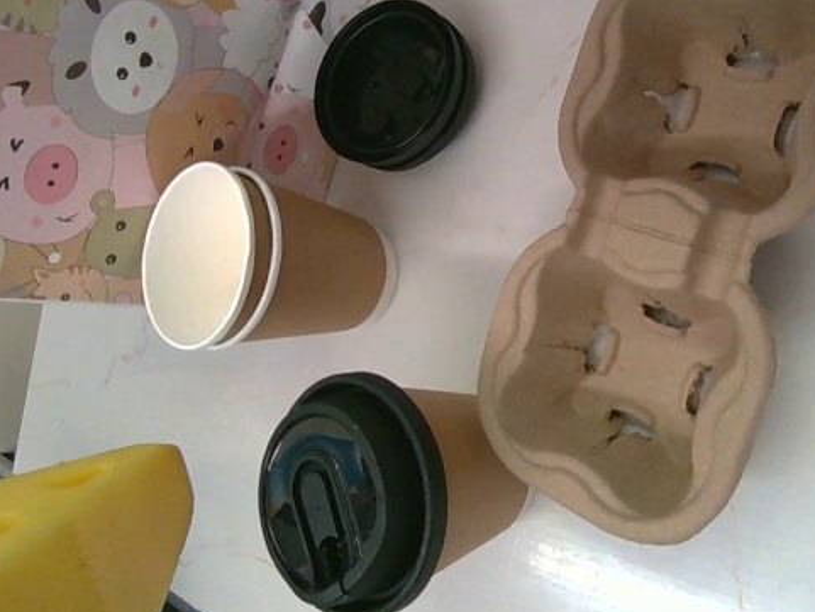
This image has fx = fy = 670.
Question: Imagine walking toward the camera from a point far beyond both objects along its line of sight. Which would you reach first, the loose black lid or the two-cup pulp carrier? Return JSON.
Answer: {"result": "the loose black lid"}

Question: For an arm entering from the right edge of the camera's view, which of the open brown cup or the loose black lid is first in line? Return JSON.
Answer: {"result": "the loose black lid"}

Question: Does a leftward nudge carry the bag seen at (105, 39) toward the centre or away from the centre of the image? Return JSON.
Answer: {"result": "away from the centre"}

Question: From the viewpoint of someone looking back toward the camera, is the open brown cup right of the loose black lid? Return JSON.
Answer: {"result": "yes"}

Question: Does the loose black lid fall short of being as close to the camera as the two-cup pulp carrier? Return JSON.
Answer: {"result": "yes"}

